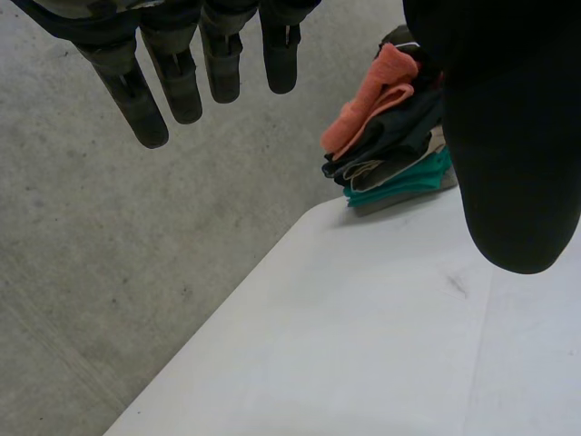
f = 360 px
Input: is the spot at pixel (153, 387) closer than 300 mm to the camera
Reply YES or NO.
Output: NO
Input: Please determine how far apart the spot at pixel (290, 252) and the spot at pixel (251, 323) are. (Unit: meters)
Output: I'd say 0.229 m.
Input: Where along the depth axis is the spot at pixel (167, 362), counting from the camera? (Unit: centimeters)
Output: Maybe 65.9 cm.
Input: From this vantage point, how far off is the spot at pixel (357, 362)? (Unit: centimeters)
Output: The depth is 37.6 cm.
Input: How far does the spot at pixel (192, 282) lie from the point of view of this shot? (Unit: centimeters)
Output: 73.0 cm from the camera.
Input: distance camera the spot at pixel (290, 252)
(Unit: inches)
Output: It's about 31.0 in away.
